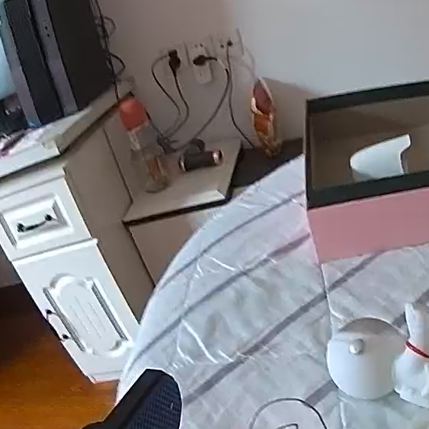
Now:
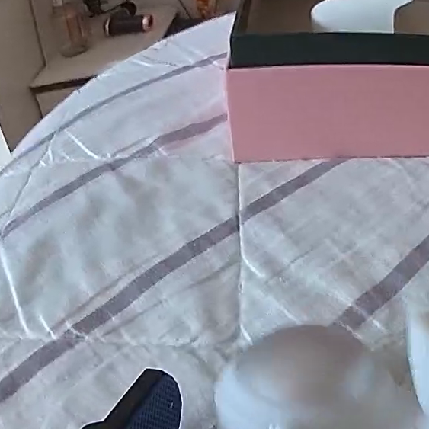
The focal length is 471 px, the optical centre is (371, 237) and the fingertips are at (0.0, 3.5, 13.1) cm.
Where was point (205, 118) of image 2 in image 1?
[296, 238]
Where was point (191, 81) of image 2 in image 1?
[281, 215]
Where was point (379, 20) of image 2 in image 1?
[393, 164]
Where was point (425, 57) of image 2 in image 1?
[425, 183]
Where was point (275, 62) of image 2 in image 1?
[334, 202]
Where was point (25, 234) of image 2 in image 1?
[199, 314]
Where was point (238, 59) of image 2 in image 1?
[312, 203]
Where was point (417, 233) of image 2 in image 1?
[425, 285]
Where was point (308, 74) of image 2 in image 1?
[355, 206]
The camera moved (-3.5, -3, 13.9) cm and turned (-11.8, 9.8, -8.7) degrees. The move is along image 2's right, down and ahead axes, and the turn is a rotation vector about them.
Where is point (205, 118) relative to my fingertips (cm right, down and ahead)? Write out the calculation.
In image 1: (296, 238)
Lens distortion: too large to triangulate
Estimated depth ~ 22.1 cm
Right of the camera ~ -8.3 cm
Down from the camera ~ -6.0 cm
From the fingertips = (right, down, depth) - fingertips = (-8.3, -6.0, 22.1) - (0.0, 3.5, 13.1) = (-8.3, -9.5, 9.0) cm
Would closing now pinch that exact spot? no
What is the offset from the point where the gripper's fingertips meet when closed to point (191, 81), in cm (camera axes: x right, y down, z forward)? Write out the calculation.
In image 1: (281, 215)
Lens distortion: too large to triangulate
Estimated depth ~ 24.7 cm
Right of the camera ~ -10.3 cm
Down from the camera ~ -9.0 cm
From the fingertips = (right, down, depth) - fingertips = (-10.3, -9.0, 24.7) - (0.0, 3.5, 13.1) = (-10.3, -12.5, 11.6) cm
Would closing now pinch that exact spot? no
